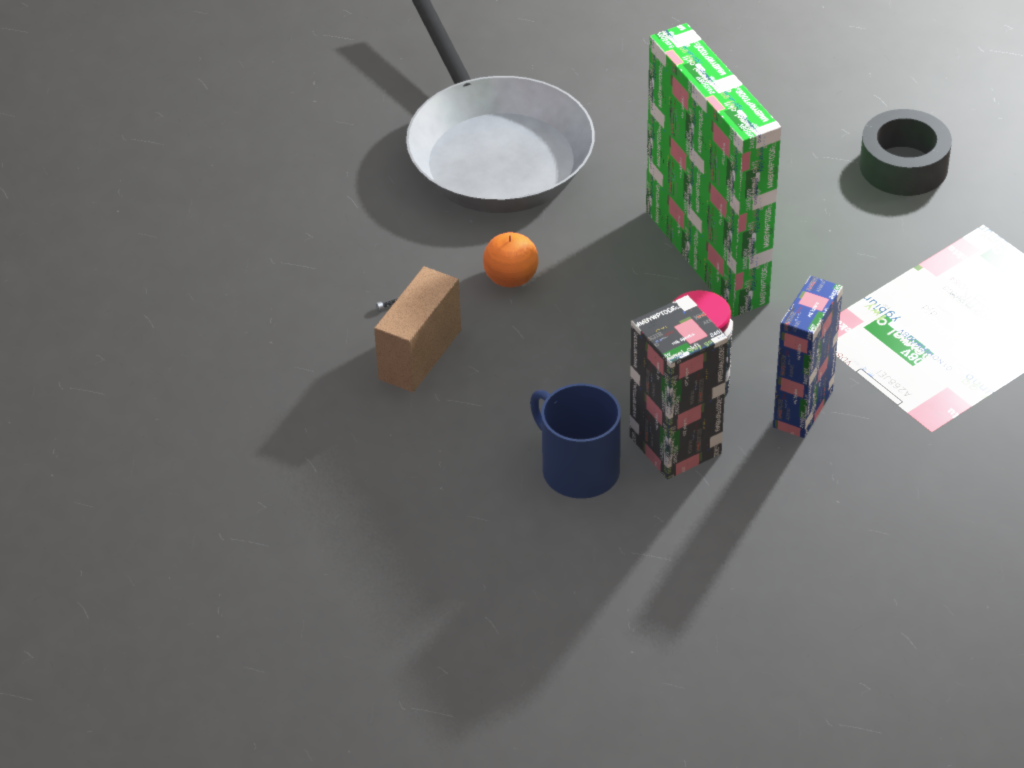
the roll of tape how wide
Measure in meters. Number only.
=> 0.11
